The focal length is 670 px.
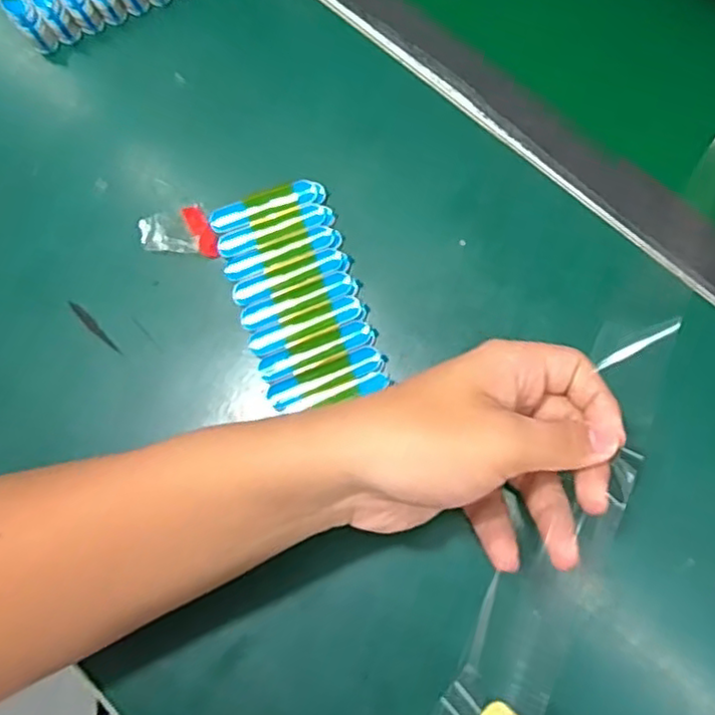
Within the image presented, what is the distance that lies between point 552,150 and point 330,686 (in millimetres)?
310

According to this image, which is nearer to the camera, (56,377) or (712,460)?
(712,460)

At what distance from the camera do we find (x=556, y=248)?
37.2 centimetres

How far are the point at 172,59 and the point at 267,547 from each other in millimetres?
323

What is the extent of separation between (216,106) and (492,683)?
35.8 cm

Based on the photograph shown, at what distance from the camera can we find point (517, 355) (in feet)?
0.973

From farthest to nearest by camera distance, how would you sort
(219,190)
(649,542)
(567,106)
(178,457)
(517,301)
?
(567,106) > (219,190) > (517,301) > (649,542) > (178,457)

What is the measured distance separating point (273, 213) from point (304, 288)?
0.050 m

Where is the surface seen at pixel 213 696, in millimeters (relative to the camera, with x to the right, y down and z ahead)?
(-61, 154, 355)

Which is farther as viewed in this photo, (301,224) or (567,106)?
(567,106)

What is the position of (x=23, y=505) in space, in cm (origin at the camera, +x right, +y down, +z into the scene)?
(-12.5, 5.4, 30.3)

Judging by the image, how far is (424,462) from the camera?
26.8 centimetres

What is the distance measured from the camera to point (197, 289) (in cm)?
40.2

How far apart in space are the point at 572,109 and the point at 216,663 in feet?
2.395

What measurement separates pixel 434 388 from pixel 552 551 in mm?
86

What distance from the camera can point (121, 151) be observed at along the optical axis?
43.4 centimetres

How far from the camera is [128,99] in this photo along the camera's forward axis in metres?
0.444

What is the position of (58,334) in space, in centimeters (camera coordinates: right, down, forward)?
(-15.8, -1.7, 41.0)

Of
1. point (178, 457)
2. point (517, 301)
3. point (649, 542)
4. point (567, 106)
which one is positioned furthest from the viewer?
point (567, 106)

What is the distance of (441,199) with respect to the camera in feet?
1.291

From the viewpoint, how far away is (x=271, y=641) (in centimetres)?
35.7

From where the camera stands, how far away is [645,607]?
12.92 inches
